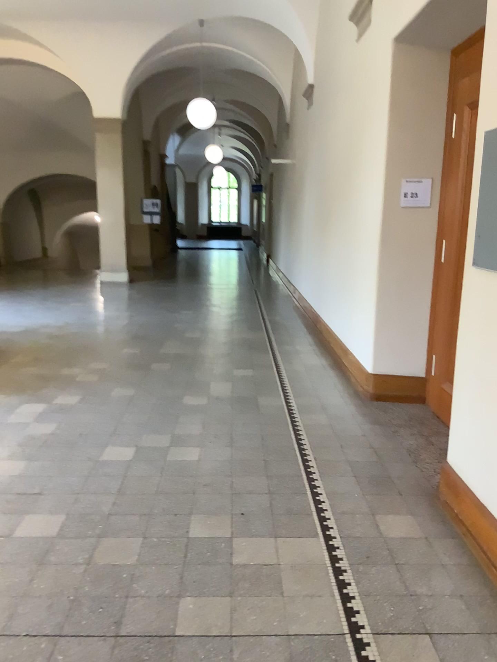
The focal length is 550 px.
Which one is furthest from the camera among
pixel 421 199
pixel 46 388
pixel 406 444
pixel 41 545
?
pixel 46 388

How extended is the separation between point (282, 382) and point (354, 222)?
151cm

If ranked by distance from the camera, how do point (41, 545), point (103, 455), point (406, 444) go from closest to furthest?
point (41, 545), point (103, 455), point (406, 444)

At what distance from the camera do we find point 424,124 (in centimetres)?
406

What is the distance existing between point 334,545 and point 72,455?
1.68 m

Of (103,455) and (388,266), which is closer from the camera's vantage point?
(103,455)

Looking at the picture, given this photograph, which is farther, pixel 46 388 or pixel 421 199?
pixel 46 388

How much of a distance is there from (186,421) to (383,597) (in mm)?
2003

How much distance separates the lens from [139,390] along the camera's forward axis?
4434 mm

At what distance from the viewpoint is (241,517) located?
2.67 meters

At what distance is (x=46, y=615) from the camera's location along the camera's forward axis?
2.00 metres

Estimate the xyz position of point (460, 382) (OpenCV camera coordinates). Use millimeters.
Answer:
(1031, 285, 2658)

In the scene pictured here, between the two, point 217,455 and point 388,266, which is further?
point 388,266

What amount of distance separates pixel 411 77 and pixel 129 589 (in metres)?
3.77

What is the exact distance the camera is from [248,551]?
7.86ft

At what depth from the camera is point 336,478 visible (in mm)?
3066

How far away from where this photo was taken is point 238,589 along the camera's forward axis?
7.02 feet

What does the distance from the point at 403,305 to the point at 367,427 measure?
107 cm

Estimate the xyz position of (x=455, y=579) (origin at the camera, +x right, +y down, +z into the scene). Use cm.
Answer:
(84, 103, 222)

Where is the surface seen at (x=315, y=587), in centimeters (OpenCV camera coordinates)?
(27, 104, 216)

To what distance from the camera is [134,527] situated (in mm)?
2553

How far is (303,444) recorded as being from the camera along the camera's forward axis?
138 inches

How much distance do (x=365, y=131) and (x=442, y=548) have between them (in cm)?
330
